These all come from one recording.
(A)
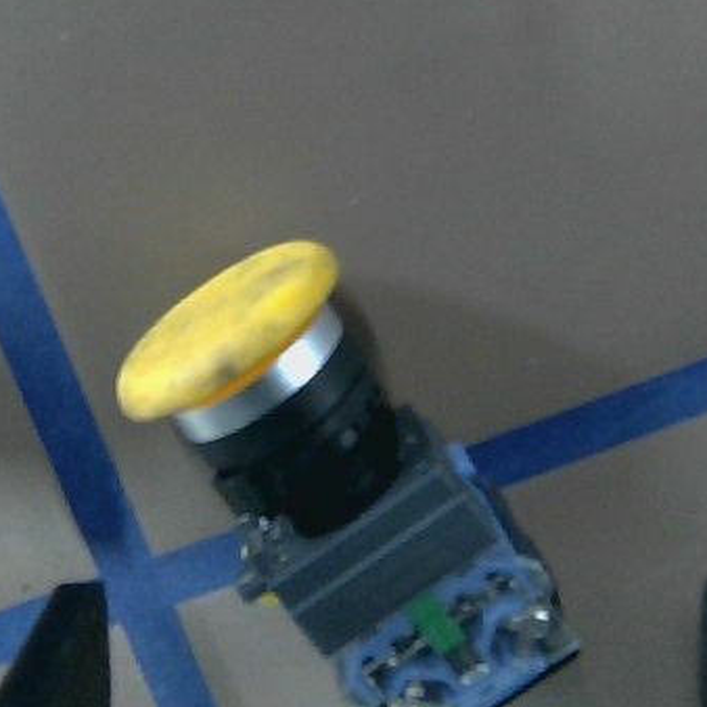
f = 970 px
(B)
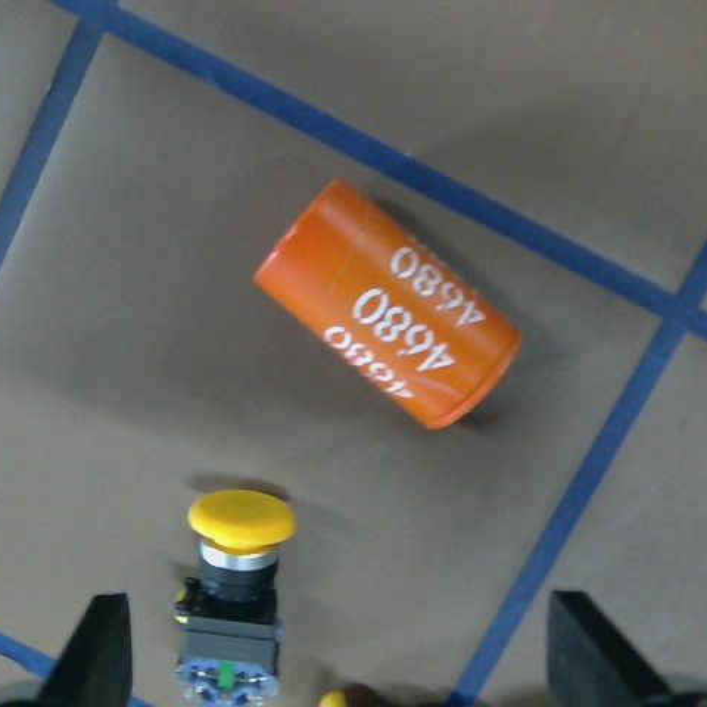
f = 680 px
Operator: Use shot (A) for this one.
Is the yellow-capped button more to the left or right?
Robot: Left
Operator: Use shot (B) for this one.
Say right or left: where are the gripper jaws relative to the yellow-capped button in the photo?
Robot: Right
